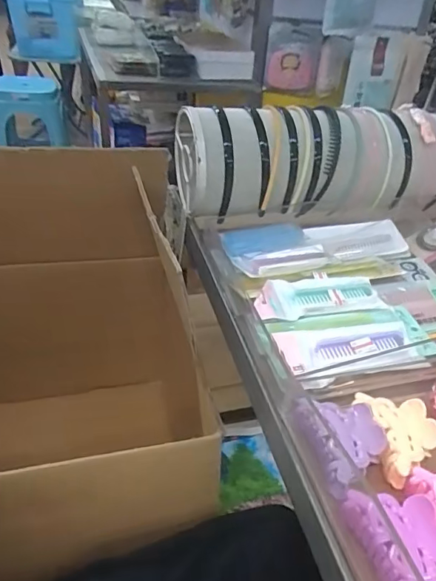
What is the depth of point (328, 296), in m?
0.51
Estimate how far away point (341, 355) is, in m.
0.45
